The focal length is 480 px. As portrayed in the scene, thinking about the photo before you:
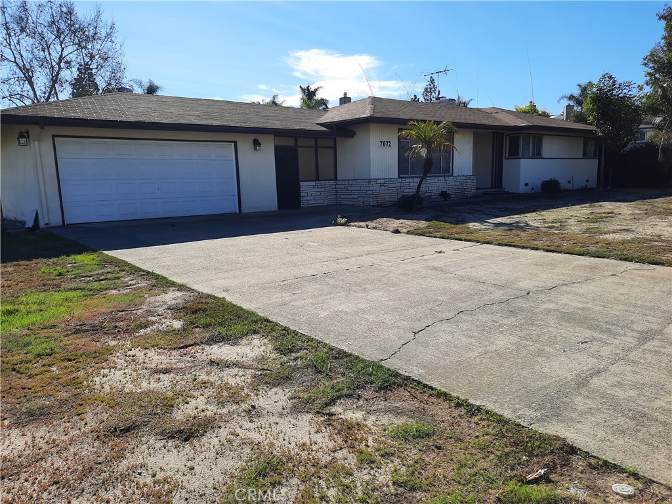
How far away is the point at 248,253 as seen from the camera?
884 centimetres

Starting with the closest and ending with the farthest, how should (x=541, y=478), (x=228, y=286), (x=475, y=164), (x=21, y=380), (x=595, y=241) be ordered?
(x=541, y=478)
(x=21, y=380)
(x=228, y=286)
(x=595, y=241)
(x=475, y=164)

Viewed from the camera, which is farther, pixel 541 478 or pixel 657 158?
pixel 657 158

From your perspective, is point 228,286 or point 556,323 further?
point 228,286

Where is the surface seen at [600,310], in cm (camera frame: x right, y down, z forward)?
(281, 62, 510)

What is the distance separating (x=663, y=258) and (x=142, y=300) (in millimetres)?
7781

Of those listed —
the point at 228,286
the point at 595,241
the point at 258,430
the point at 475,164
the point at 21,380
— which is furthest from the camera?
the point at 475,164

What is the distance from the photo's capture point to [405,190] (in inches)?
713

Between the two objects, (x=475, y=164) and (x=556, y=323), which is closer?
(x=556, y=323)

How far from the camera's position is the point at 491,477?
2.46m

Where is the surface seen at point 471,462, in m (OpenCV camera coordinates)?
(0.73, 1.13, 2.58)

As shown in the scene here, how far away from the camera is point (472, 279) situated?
21.7 feet

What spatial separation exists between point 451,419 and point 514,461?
1.63 ft

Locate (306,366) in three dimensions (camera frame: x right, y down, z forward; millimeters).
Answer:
(-231, 906, 3795)

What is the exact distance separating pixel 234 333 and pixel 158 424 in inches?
63.4

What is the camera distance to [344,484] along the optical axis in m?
2.44

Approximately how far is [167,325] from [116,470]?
2.36 meters

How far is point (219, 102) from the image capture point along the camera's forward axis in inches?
712

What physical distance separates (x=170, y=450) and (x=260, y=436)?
1.67 ft

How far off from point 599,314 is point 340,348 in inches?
112

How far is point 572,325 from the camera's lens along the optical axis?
4.64 metres

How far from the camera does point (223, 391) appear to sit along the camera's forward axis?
341 centimetres

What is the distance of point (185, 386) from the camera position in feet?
11.5
